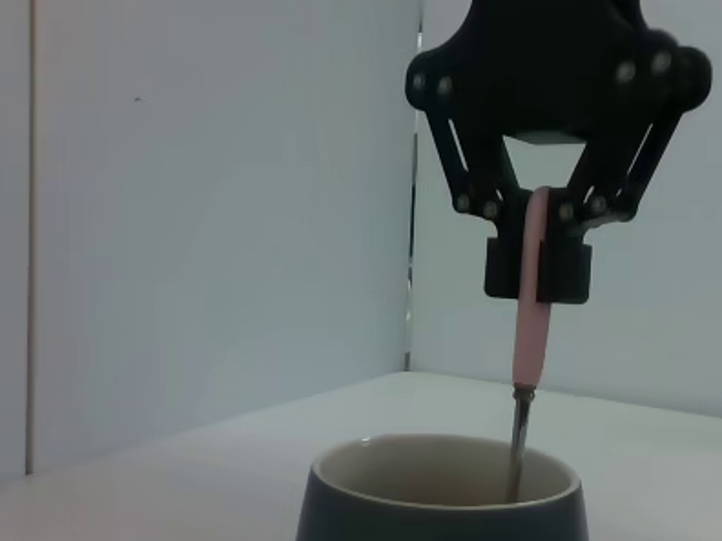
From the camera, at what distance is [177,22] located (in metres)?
0.692

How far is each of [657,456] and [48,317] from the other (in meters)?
0.384

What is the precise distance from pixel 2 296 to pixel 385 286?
397 millimetres

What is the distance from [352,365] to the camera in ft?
2.957

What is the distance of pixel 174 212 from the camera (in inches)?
27.74

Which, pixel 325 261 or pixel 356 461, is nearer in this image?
pixel 356 461

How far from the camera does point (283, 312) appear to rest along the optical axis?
814 mm

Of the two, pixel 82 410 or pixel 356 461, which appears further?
pixel 82 410

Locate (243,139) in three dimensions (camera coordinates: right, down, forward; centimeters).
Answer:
(-8.0, -9.0, 75.7)

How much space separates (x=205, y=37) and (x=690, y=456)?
0.411 meters

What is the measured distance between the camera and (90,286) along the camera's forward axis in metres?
0.652

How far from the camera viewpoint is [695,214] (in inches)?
33.14

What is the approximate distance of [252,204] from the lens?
0.771m

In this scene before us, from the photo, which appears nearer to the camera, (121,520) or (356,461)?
(356,461)

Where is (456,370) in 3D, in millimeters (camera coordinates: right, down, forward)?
(82, 86, 954)

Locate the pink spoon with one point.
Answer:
(531,308)

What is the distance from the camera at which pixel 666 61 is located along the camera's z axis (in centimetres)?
31.4

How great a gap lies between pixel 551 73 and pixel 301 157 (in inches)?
19.67
